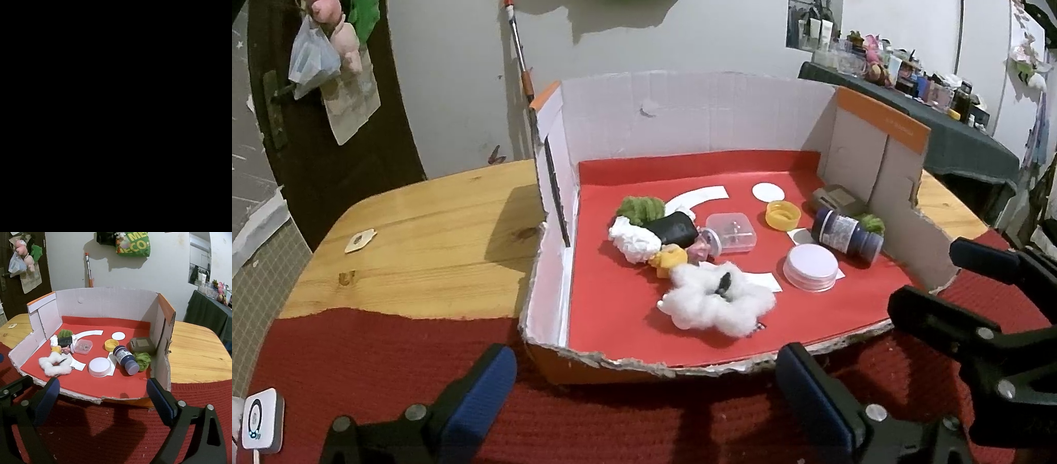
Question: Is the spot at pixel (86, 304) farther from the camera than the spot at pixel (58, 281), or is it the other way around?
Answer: the spot at pixel (58, 281)

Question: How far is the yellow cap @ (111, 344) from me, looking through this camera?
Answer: about 255 millimeters

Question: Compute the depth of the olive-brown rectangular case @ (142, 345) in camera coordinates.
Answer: about 228 millimeters

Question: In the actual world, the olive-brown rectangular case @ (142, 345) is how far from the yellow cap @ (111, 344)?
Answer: about 70 millimeters

